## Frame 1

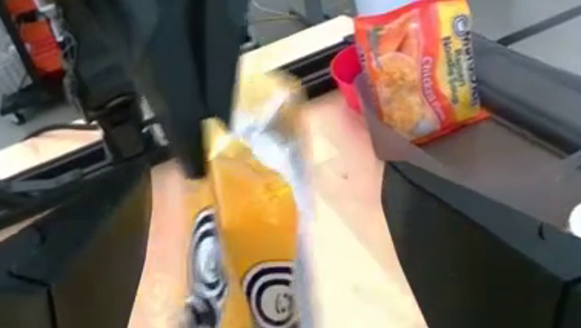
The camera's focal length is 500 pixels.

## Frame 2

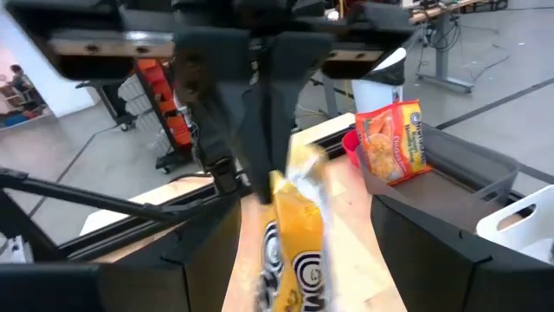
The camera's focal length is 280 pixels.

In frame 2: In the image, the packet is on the right.
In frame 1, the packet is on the right.
